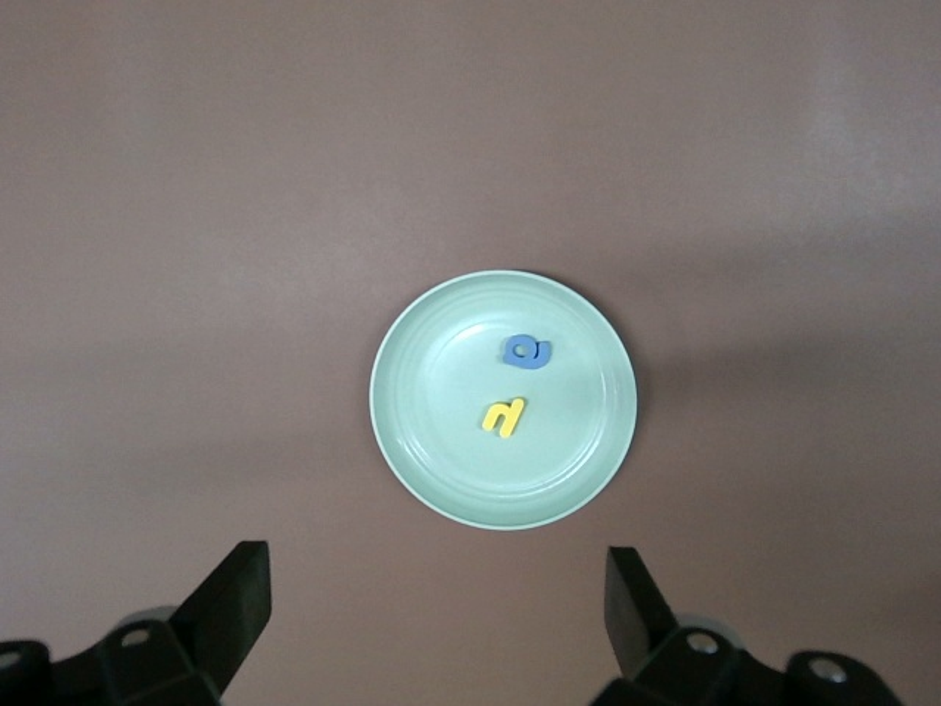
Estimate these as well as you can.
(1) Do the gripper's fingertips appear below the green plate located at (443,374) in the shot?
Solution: Yes.
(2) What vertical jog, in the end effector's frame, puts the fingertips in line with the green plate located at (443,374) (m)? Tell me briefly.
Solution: Shift 0.025 metres up.
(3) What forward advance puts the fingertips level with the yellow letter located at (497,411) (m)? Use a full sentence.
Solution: The remaining forward travel before the fingers are even with the yellow letter located at (497,411) is 0.281 metres.
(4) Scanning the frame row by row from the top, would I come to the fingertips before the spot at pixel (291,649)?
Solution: Yes.
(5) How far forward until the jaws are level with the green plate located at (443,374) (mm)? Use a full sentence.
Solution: The approach depth from the fingertips to the green plate located at (443,374) is about 287 millimetres.
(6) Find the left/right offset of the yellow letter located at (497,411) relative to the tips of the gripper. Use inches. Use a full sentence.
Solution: The left/right gap between the gripper fingers and the yellow letter located at (497,411) measures 1.1 inches to the right.
